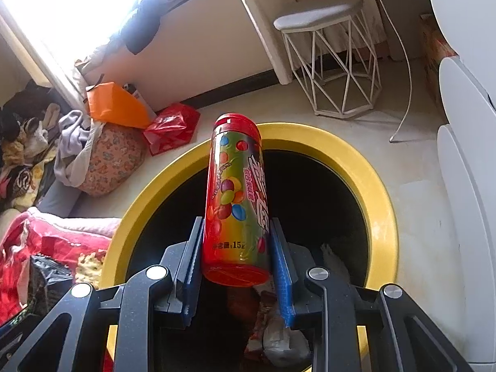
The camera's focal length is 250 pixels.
3 inches of clearance, enough for the red candy tube at (237, 198)? (Y/N)
Y.
